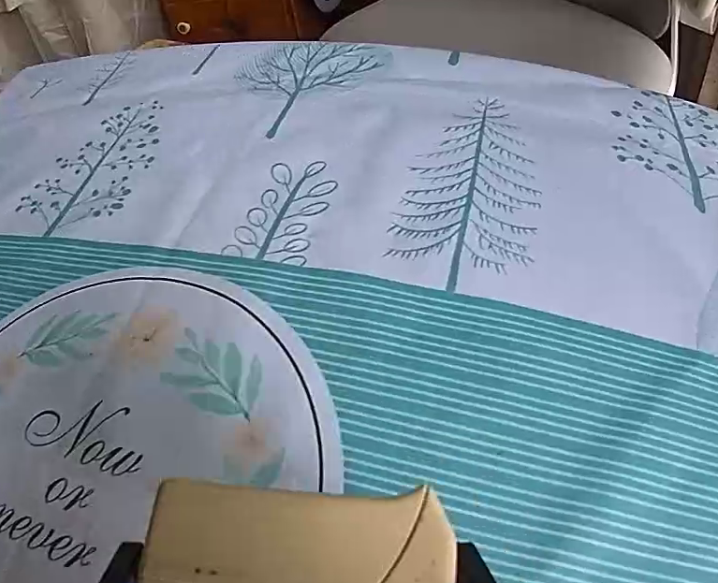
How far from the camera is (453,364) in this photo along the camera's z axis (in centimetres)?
19.5

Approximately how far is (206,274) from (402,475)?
0.390ft

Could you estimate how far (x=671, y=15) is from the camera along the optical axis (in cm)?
68.8

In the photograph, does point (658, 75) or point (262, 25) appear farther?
point (262, 25)

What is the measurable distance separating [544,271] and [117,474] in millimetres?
176

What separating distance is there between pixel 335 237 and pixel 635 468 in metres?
0.147

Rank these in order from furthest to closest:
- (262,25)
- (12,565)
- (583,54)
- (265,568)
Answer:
(262,25), (583,54), (12,565), (265,568)

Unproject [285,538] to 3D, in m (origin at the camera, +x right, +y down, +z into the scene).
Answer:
(-0.013, 0.044, 0.096)

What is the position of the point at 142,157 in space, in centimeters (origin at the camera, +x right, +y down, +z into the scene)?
(-11.8, -7.9, 30.0)

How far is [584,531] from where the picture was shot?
0.153 metres

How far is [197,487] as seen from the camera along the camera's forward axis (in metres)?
0.102

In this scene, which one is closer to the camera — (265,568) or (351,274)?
(265,568)

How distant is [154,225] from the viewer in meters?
0.260

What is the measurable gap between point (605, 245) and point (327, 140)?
5.66 inches

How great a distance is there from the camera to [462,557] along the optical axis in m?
0.101

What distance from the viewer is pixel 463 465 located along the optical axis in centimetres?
17.1

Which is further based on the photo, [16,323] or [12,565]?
[16,323]

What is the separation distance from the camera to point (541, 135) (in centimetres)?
27.9

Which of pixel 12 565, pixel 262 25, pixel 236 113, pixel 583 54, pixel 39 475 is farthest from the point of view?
pixel 262 25

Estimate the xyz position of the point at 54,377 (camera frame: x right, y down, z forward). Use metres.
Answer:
(-0.123, 0.031, 0.208)

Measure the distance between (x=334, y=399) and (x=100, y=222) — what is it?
161 millimetres

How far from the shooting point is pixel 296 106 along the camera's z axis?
0.313 metres

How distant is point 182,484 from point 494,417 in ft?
0.364
